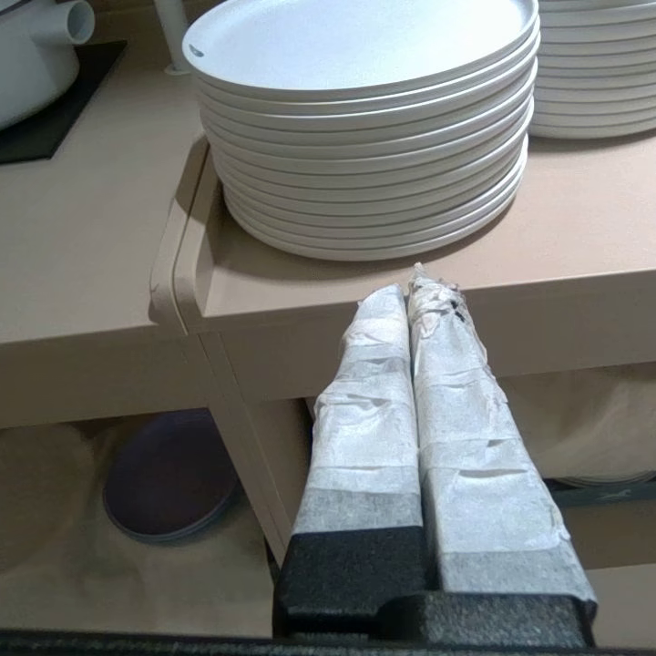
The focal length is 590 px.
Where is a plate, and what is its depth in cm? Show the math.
Position in the image: (277, 48)
Edge pixels: (183, 50), (511, 50)
Apparent size = 511 - 183 = 328 px
Physical size ≈ 20.2 cm
Depth = focal length * physical size / apparent size = 590 * 20.2 / 328 = 36.3 cm
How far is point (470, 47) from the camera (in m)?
0.333
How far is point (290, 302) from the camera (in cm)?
38.0
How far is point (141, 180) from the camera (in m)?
0.517
